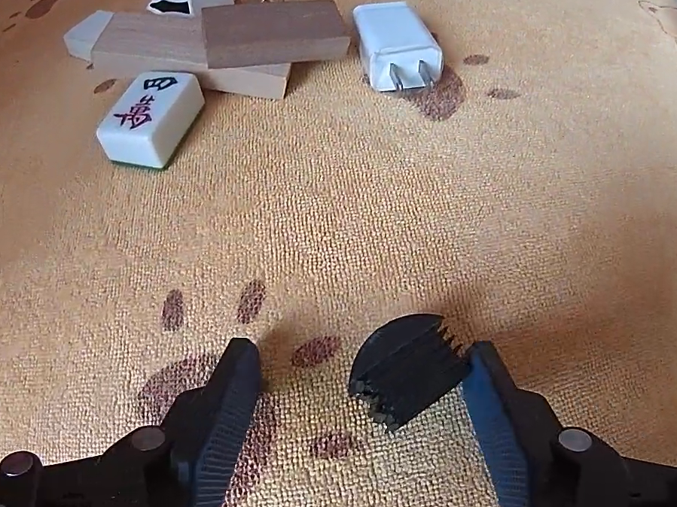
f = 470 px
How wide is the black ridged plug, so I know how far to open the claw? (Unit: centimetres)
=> 2.7 cm
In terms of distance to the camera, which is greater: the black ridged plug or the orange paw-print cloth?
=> The orange paw-print cloth
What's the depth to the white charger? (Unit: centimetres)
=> 17.5 cm
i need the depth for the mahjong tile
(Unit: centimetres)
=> 15.6 cm
